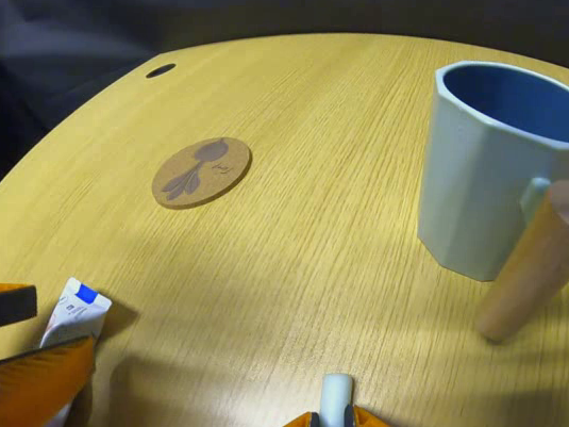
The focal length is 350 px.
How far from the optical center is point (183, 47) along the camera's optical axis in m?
0.594

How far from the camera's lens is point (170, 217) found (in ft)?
0.783

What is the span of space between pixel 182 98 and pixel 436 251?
0.363 metres

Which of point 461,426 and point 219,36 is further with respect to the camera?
point 219,36

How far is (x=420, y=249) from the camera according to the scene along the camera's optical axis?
6.82 inches

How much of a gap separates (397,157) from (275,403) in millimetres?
193

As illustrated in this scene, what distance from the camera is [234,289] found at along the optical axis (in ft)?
0.600

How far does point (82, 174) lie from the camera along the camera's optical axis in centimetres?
33.3

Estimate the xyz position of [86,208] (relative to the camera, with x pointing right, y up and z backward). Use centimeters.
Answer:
(-18.6, 1.6, -28.3)

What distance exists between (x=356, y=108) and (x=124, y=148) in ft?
0.790

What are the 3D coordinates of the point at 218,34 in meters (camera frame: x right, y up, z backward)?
(-0.135, 0.391, -0.556)

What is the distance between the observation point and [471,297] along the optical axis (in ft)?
0.481

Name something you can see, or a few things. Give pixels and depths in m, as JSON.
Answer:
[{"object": "toothbrush", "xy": [336, 399], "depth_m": 0.121}]

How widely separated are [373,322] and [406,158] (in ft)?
0.449

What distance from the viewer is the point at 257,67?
41.1 cm

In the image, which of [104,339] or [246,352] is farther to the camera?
[104,339]

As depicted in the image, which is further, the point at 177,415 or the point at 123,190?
the point at 123,190

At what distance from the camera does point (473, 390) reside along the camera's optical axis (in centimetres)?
11.4
